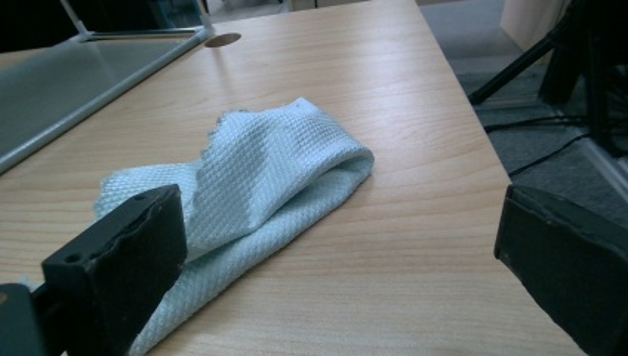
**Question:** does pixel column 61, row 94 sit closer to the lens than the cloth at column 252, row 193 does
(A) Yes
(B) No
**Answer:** (B) No

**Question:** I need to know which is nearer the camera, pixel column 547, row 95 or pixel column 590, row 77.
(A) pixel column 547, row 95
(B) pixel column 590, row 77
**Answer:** (B) pixel column 590, row 77

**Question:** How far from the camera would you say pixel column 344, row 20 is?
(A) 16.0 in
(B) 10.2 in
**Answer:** (A) 16.0 in

